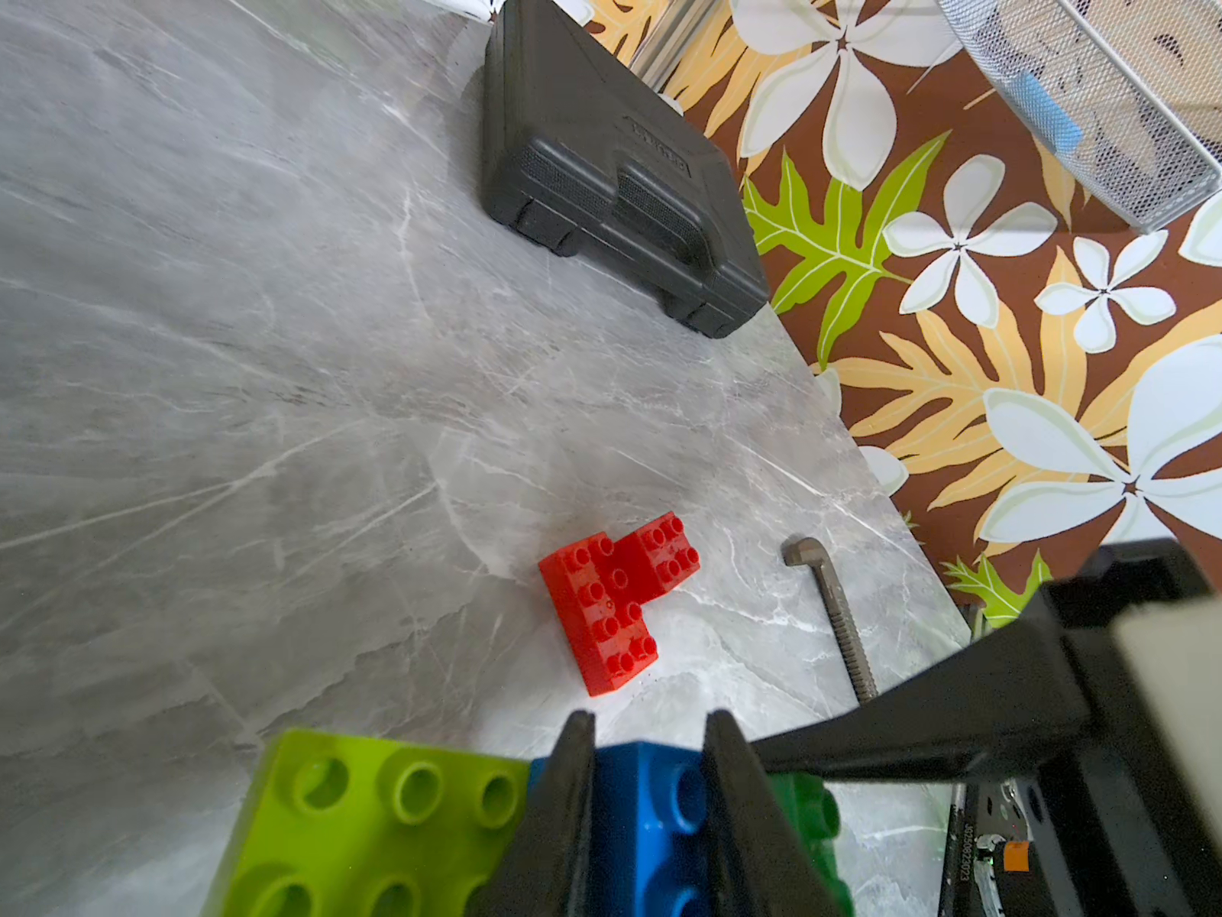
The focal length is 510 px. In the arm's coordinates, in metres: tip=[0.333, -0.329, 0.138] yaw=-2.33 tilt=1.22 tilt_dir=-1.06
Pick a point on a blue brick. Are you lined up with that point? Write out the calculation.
Blue brick: pixel (651, 818)
Going straight down, the gripper lands at: (646, 745)
Gap right in the picture ≈ -0.006 m
Gap up in the picture ≈ -0.011 m
Picture right, in the arm's axes = (cos(yaw), sin(yaw)) = (cos(-2.33), sin(-2.33)) = (-0.688, -0.725)
Picture up, in the arm's axes = (-sin(yaw), cos(yaw)) = (0.725, -0.688)
Move = gap right × picture right + gap up × picture up = -0.006 × (-0.688, -0.725) + (-0.011) × (0.725, -0.688) = (-0.004, 0.012) m
Target = tip + move = (0.333, -0.329) + (-0.004, 0.012) = (0.329, -0.317) m
Length of the move = √((-0.004)² + 0.012²) = 0.013 m
Lined up (within 0.02 m)? 0.013 < 0.02, so yes
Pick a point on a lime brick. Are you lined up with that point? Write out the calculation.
Lime brick: pixel (362, 810)
Going straight down, the gripper lands at: (646, 745)
Gap right in the picture ≈ -0.043 m
Gap up in the picture ≈ -0.010 m
Picture right, in the arm's axes = (cos(yaw), sin(yaw)) = (cos(-2.33), sin(-2.33)) = (-0.688, -0.725)
Picture up, in the arm's axes = (-sin(yaw), cos(yaw)) = (0.725, -0.688)
Move = gap right × picture right + gap up × picture up = -0.043 × (-0.688, -0.725) + (-0.010) × (0.725, -0.688) = (0.022, 0.038) m
Target = tip + move = (0.333, -0.329) + (0.022, 0.038) = (0.355, -0.291) m
Length of the move = √(0.022² + 0.038²) = 0.044 m
Lined up (within 0.02 m)? 0.044 ≥ 0.02, so no
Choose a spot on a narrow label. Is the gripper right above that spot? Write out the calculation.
Narrow label: pixel (964, 852)
Going straight down, the gripper lands at: (646, 745)
Gap right in the picture ≈ 0.399 m
Gap up in the picture ≈ -0.010 m
Picture right, in the arm's axes = (cos(yaw), sin(yaw)) = (cos(-2.33), sin(-2.33)) = (-0.688, -0.725)
Picture up, in the arm's axes = (-sin(yaw), cos(yaw)) = (0.725, -0.688)
Move = gap right × picture right + gap up × picture up = 0.399 × (-0.688, -0.725) + (-0.010) × (0.725, -0.688) = (-0.282, -0.282) m
Target = tip + move = (0.333, -0.329) + (-0.282, -0.282) = (0.051, -0.611) m
Length of the move = √((-0.282)² + (-0.282)²) = 0.399 m
Lined up (within 0.02 m)? 0.399 ≥ 0.02, so no
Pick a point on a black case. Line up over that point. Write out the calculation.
Black case: pixel (607, 183)
Going straight down, the gripper lands at: (646, 745)
Gap right in the picture ≈ 0.016 m, ignoring height (the point only appears left of the landing spot because of the viewpoint)
Gap up in the picture ≈ 0.304 m
Picture right, in the arm's axes = (cos(yaw), sin(yaw)) = (cos(-2.33), sin(-2.33)) = (-0.688, -0.725)
Picture up, in the arm's axes = (-sin(yaw), cos(yaw)) = (0.725, -0.688)
Move = gap right × picture right + gap up × picture up = 0.016 × (-0.688, -0.725) + 0.304 × (0.725, -0.688) = (0.209, -0.221) m
Target = tip + move = (0.333, -0.329) + (0.209, -0.221) = (0.542, -0.550) m
Length of the move = √(0.209² + (-0.221)²) = 0.304 m
Lined up to begin with (within 0.02 m)? 0.304 ≥ 0.02, so no
